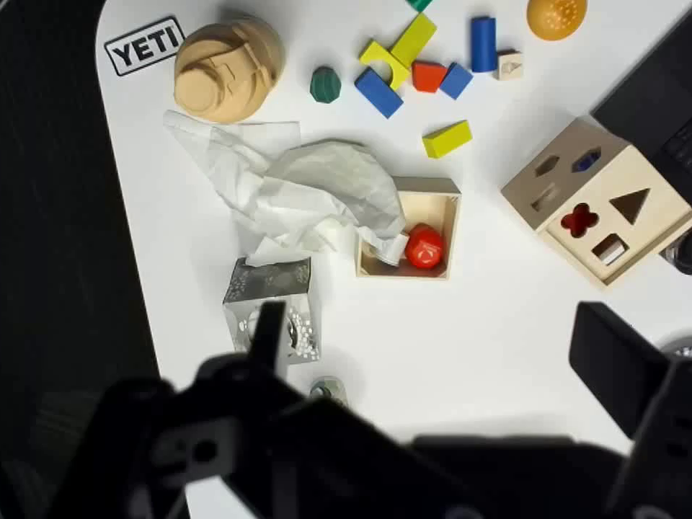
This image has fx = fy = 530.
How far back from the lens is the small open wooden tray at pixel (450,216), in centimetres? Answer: 73.0 cm.
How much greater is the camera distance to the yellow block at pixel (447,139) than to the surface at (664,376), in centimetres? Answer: 58.9 cm.
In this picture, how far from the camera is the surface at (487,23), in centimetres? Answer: 63.6 cm.
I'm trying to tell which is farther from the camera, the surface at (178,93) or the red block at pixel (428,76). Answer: The red block at pixel (428,76).
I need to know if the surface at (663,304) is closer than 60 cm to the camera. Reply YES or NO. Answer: NO.
